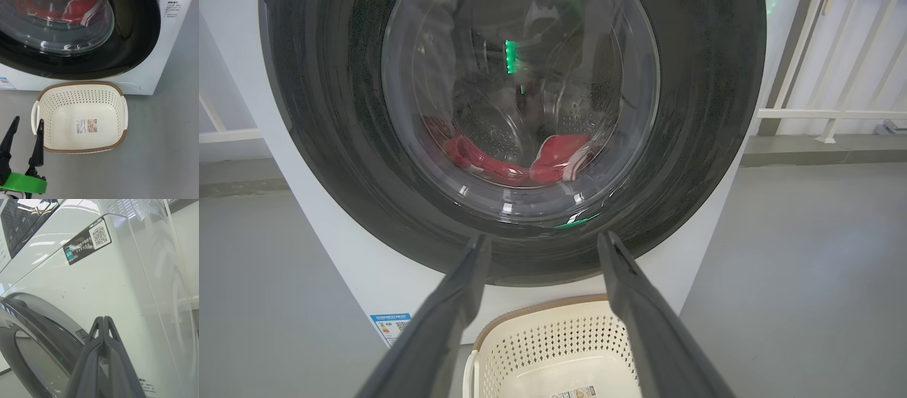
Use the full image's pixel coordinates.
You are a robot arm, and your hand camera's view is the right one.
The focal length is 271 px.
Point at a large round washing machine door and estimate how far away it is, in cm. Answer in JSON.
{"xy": [696, 164], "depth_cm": 29.9}
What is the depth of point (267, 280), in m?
0.62
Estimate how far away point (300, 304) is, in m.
0.58
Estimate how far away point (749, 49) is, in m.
0.24
